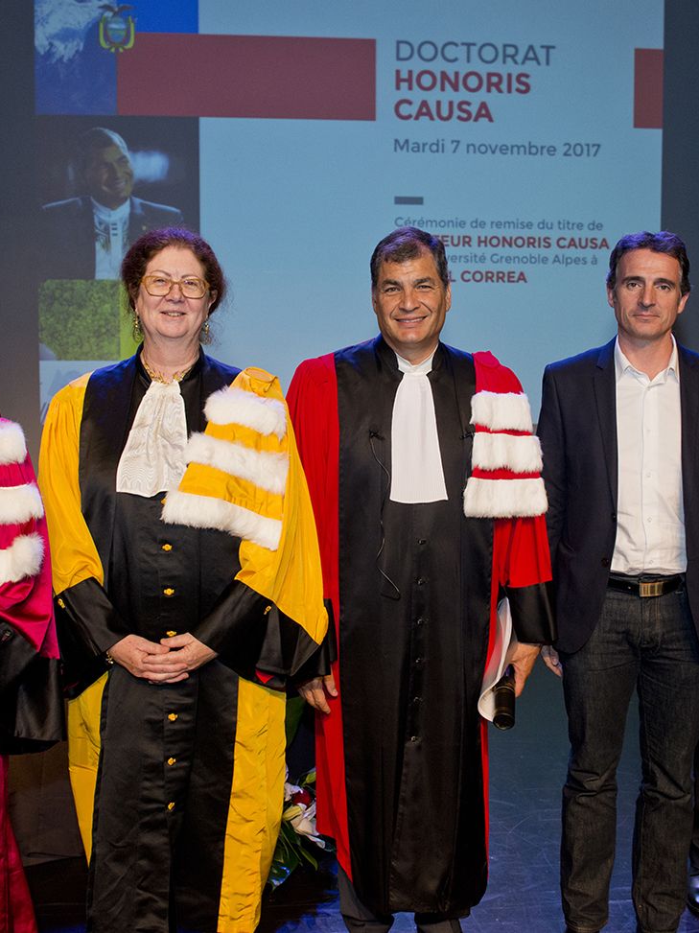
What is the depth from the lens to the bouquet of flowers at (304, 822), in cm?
294.3
